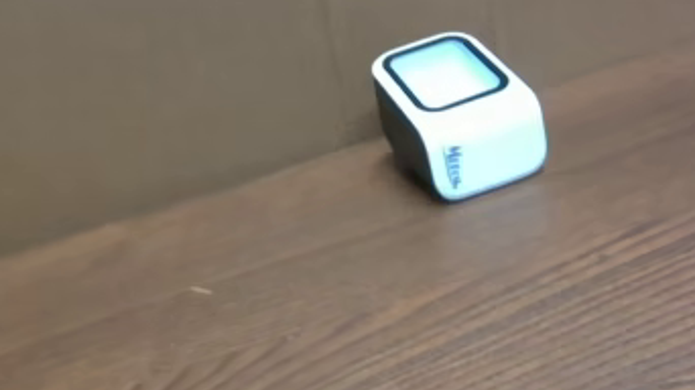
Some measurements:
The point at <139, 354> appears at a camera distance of 40.8 centimeters.
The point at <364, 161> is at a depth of 61.2 centimeters.
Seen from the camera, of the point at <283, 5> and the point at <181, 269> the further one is the point at <283, 5>.
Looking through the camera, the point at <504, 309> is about 38.8 centimeters away.
